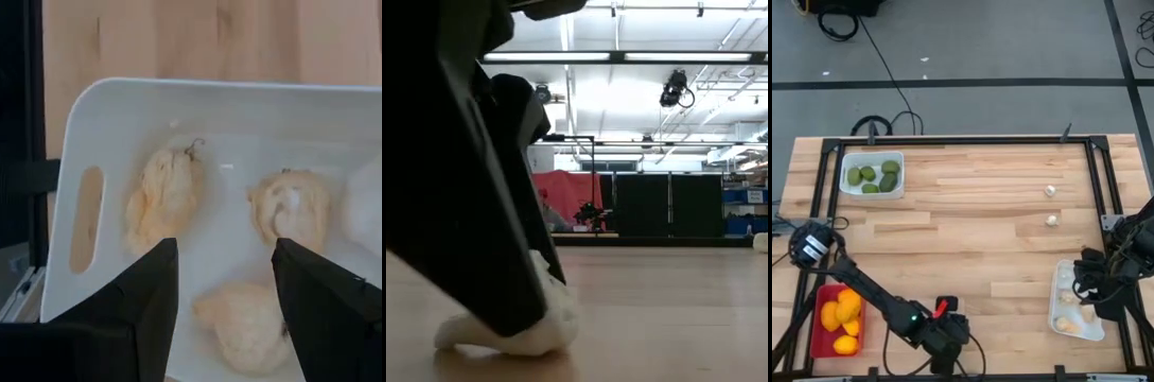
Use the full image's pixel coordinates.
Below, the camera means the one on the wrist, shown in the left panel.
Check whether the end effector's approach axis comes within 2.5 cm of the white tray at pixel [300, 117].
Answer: no
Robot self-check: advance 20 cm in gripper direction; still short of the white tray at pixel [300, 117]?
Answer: no
